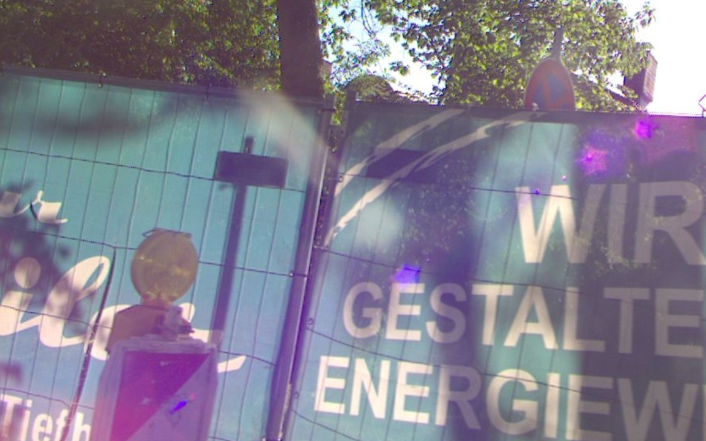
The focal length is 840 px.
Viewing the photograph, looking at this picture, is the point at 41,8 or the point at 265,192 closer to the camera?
the point at 265,192

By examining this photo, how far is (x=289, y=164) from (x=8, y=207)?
122 centimetres

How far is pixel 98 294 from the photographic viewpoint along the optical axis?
3.33 meters

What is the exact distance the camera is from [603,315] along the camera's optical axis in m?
2.26

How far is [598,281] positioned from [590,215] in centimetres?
18

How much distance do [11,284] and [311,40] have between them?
17.6 ft

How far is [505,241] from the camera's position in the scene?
2.49 meters

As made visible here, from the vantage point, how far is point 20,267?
137 inches

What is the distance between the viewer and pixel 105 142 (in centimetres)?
338

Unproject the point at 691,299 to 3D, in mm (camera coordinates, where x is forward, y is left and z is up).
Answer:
(2108, -895, -201)

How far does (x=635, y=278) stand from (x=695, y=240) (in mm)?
188

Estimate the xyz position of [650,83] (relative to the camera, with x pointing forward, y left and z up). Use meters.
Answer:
(23.61, -8.74, 3.90)

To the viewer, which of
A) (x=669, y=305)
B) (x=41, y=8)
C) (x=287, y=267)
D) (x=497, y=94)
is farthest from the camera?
(x=41, y=8)

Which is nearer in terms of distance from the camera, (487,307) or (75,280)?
(487,307)

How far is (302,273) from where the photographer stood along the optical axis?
2.97m

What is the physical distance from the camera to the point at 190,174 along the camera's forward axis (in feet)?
10.5

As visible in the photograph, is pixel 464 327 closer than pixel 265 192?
Yes

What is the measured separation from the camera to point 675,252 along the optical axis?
7.13 ft

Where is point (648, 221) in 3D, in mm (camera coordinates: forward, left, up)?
(2225, -817, -1)

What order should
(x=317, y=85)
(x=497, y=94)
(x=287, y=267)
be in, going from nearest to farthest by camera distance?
1. (x=287, y=267)
2. (x=497, y=94)
3. (x=317, y=85)

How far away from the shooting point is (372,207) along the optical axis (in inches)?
112

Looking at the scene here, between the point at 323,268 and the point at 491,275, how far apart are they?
0.65 m

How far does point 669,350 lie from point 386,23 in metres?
5.43
